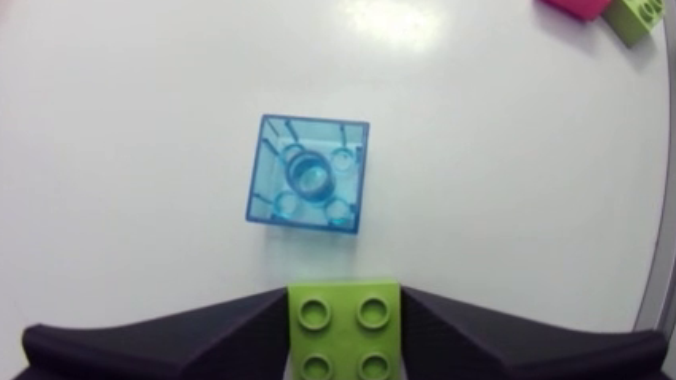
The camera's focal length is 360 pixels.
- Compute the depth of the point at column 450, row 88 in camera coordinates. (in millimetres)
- about 124 millimeters
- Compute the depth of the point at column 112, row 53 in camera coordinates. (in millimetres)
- about 138 millimeters
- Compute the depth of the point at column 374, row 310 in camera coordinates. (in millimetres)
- about 97 millimeters
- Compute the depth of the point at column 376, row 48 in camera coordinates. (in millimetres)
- about 129 millimeters
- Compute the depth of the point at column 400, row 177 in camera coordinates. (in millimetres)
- about 120 millimeters
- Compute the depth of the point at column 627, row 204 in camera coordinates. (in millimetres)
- about 112 millimeters
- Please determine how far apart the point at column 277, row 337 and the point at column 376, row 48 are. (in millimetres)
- about 105 millimeters
